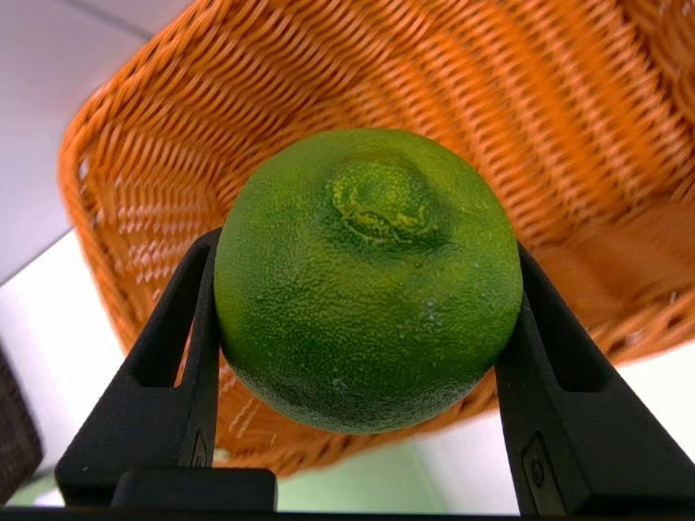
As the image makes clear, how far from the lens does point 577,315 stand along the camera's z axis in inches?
6.47

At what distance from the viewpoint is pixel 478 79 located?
0.227 metres

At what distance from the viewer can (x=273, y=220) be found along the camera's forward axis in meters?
0.088

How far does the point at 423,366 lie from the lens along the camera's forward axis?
8.4 cm

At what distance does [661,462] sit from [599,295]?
0.353 feet

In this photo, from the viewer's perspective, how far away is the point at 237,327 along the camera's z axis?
0.091 meters

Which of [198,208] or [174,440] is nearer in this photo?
[174,440]

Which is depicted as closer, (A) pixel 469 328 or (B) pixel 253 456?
(A) pixel 469 328

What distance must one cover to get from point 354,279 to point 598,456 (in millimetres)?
45

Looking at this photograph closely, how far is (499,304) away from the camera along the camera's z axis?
0.295ft

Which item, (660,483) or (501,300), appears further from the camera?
(501,300)

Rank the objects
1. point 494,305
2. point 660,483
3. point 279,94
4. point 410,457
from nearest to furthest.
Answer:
point 660,483 → point 494,305 → point 279,94 → point 410,457

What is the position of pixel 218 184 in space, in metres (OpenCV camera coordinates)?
(-0.079, -0.047, 0.282)

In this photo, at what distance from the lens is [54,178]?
27.0 centimetres

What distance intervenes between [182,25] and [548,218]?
0.601 feet

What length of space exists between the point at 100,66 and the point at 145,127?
0.121ft

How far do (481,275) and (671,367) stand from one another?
19.2cm

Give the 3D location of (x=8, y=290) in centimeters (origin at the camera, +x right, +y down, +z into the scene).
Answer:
(-29.5, 2.6, 38.3)

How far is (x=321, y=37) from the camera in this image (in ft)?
0.723

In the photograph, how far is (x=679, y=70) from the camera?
195mm

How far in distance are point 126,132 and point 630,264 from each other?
0.755 ft

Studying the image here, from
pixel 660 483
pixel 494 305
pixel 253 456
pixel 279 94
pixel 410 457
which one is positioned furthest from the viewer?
pixel 410 457

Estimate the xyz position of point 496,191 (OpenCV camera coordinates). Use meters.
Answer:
(0.070, -0.033, 0.229)
